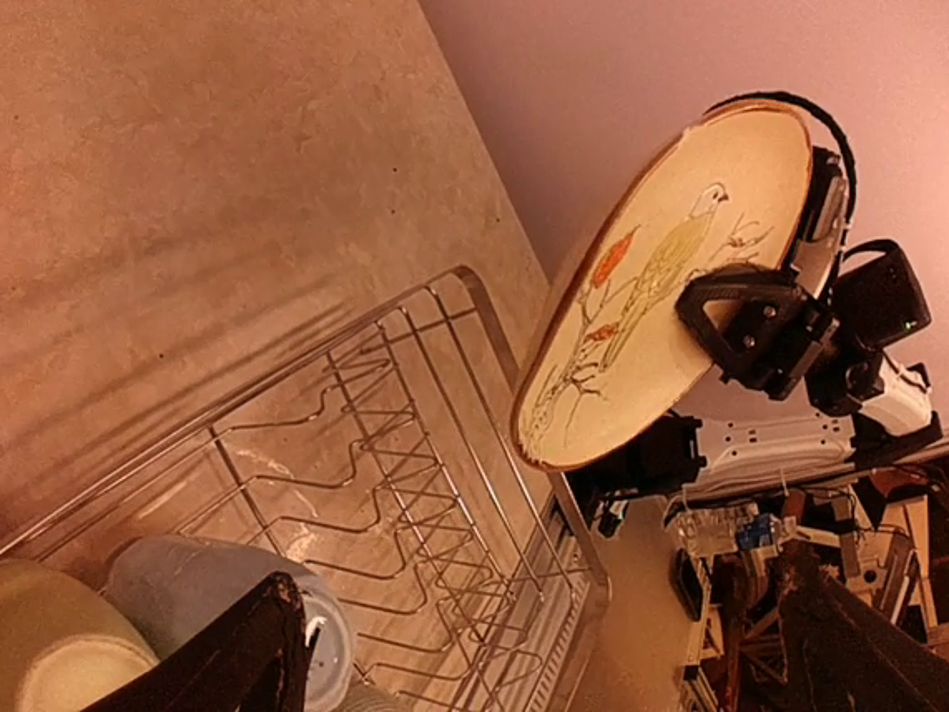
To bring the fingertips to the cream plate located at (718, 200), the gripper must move 8cm to the right, 2cm up and 19cm forward.
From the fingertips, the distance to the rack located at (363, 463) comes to 35cm.
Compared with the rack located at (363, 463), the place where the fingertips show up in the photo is lower.
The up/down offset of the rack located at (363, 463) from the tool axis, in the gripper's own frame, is 19cm down.
